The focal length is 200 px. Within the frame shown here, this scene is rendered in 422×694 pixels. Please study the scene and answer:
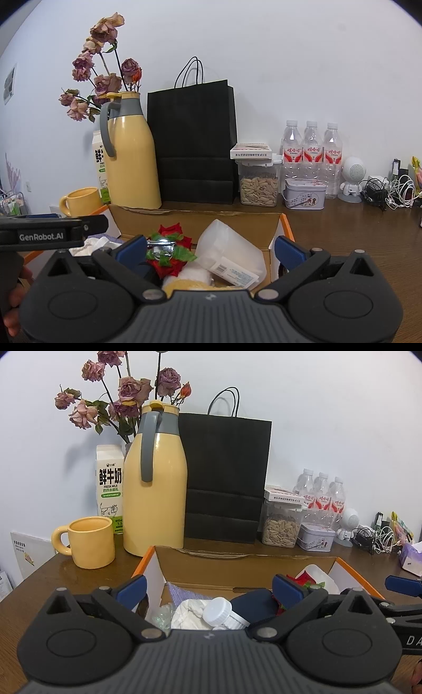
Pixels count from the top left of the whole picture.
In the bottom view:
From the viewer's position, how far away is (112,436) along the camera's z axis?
1.827ft

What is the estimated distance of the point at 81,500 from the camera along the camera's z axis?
629 mm

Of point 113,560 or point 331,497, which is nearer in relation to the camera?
point 113,560

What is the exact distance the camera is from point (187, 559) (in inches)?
11.89

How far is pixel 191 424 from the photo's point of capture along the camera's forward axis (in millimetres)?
459

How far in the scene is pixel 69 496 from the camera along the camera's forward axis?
62.4 centimetres

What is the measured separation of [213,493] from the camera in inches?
19.72

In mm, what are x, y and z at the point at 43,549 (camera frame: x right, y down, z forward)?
(-809, 109, 696)

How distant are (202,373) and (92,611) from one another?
669mm

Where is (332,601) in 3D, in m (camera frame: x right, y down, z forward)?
(0.061, 0.037, 0.079)

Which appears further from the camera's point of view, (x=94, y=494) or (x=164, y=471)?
(x=94, y=494)

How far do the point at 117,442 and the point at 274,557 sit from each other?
591 mm

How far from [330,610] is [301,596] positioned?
2.2 centimetres

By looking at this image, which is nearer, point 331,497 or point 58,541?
point 58,541

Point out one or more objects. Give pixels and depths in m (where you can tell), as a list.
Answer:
- red fake flower (303,581)
- yellow thermos jug (156,496): 0.358 m
- yellow mug (91,541): 0.309 m
- white capped bottle (223,613): 0.175 m
- tin (316,537): 0.504 m
- open cardboard box (237,556): 0.303 m

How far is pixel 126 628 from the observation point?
0.061m

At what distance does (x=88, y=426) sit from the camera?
0.371 m

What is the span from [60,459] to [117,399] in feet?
1.067
